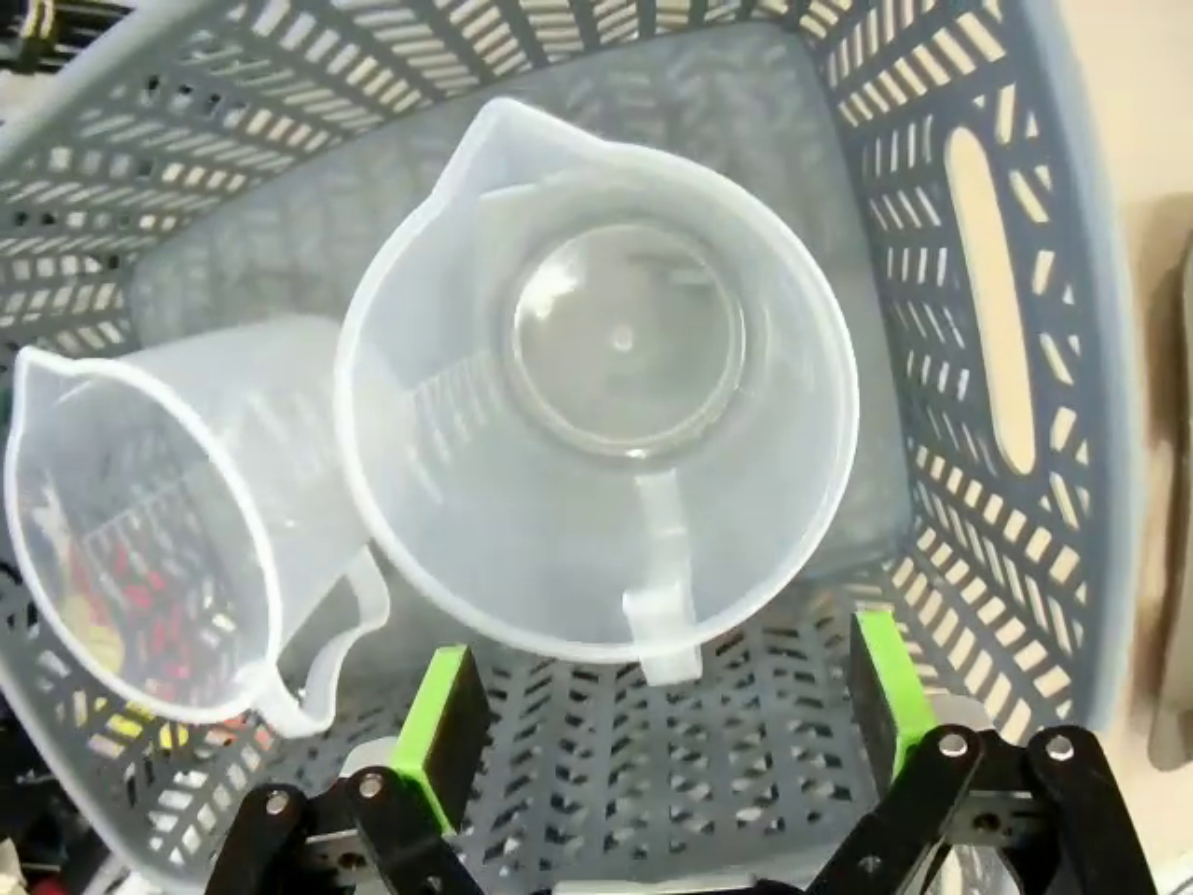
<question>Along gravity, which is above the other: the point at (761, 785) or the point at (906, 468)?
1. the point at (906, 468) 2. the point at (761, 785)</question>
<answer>2. the point at (761, 785)</answer>
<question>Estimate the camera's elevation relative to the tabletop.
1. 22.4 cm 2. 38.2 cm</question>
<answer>1. 22.4 cm</answer>
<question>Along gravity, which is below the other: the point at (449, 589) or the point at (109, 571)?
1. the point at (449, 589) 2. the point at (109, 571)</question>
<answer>2. the point at (109, 571)</answer>
